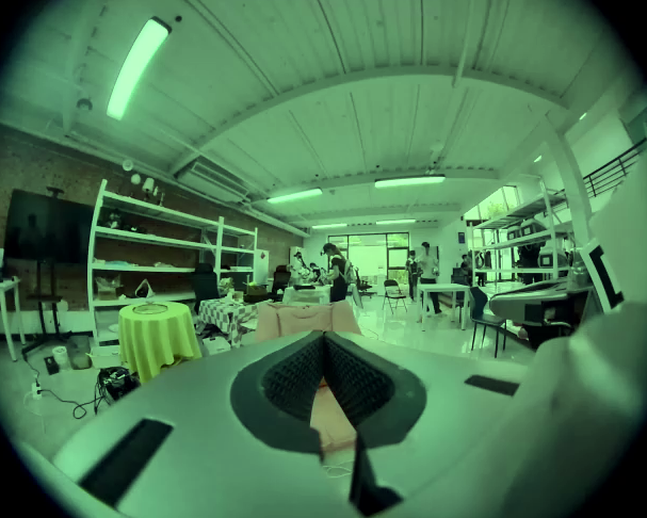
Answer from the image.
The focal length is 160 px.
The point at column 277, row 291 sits 3.82 m from the camera.
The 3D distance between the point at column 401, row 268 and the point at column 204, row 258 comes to 5.42 m.
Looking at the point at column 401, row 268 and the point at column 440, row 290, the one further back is the point at column 401, row 268.
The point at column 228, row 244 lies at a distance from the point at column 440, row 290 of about 4.38 m.
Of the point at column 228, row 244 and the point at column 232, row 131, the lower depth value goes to the point at column 232, row 131.
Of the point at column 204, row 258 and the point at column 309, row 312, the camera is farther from the point at column 204, row 258.
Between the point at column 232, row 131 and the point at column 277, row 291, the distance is 3.31 m.
